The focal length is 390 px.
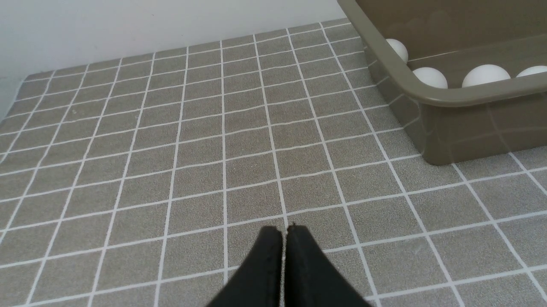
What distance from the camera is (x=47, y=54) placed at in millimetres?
546

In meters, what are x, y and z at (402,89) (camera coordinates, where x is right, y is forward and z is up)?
(0.086, 0.260, 0.047)

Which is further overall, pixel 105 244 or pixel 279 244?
pixel 105 244

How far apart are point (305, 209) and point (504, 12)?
0.32m

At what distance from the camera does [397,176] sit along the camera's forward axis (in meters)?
0.32

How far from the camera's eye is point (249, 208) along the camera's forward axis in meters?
0.32

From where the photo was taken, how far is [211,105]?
0.43 metres

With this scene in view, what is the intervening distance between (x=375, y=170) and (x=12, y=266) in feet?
0.99

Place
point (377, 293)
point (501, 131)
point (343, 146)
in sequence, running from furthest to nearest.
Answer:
1. point (343, 146)
2. point (501, 131)
3. point (377, 293)

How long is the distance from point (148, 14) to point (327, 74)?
0.859 feet

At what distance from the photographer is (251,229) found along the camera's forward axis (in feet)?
0.98

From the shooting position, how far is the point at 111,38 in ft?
1.77

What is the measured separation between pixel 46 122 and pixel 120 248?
23.8cm

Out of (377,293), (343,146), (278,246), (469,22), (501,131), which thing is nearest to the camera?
(278,246)

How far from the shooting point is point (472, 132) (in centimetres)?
28.5

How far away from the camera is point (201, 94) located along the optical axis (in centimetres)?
45.6

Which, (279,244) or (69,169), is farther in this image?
(69,169)

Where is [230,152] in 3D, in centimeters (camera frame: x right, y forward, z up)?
(-4.3, 37.0, 0.5)

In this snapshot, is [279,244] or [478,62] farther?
[478,62]

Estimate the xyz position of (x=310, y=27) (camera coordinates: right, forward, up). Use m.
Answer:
(0.050, 0.550, 0.187)

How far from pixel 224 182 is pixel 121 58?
1.064ft

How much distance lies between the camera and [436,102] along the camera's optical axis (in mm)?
249

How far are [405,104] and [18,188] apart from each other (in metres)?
0.36
